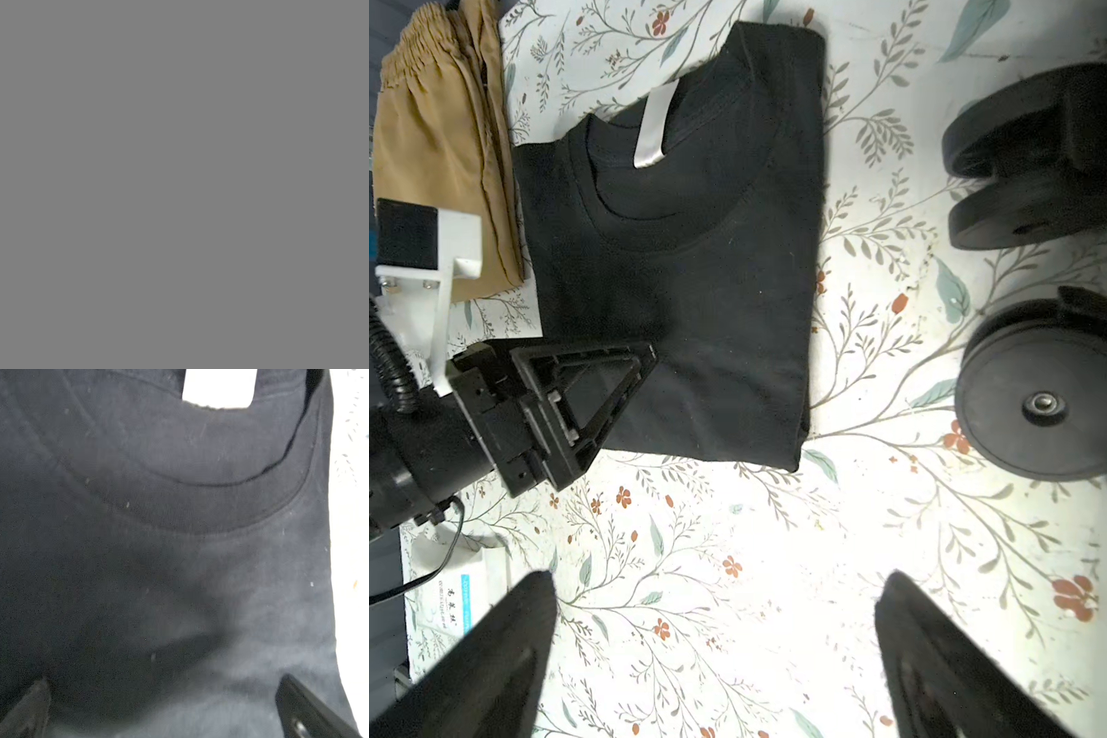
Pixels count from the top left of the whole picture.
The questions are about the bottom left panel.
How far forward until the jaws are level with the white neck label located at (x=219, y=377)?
2.3 inches
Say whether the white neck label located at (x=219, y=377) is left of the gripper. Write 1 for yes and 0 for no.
0
